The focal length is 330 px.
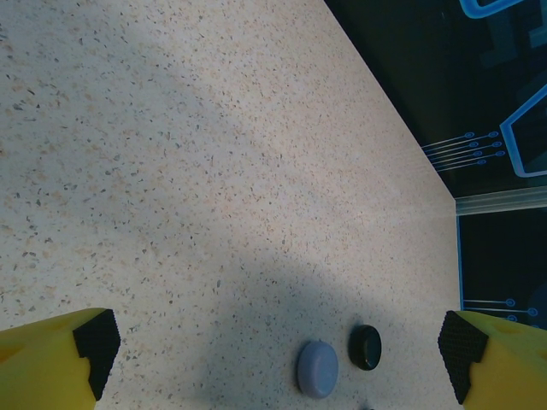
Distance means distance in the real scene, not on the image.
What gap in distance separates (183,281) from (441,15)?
507 mm

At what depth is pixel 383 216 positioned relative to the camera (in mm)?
498

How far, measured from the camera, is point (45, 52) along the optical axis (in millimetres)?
182

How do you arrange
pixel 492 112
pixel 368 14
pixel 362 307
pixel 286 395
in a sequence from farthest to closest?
pixel 492 112 > pixel 368 14 > pixel 362 307 > pixel 286 395

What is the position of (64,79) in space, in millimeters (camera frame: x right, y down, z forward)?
(-119, -71, 187)

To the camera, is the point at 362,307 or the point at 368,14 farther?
the point at 368,14

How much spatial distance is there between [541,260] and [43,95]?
957mm

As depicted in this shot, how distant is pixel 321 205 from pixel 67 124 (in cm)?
25.7

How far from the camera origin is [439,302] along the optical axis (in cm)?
64.7

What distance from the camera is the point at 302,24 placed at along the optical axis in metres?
0.398

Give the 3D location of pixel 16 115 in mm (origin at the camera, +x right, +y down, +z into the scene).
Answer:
(-131, -45, 168)

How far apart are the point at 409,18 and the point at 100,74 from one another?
1.506 ft

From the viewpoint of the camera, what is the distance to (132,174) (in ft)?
0.692

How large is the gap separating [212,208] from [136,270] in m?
0.074

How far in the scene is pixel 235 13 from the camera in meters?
0.308

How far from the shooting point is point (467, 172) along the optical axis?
0.797 m

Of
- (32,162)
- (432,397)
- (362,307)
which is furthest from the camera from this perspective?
(432,397)

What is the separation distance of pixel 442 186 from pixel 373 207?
0.415 meters

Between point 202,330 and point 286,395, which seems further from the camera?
point 286,395

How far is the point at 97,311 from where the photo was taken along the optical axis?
8.6cm

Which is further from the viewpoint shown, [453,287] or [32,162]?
[453,287]

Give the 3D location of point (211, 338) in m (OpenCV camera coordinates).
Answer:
(-0.044, 0.096, 0.238)

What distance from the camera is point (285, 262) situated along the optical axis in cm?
31.2
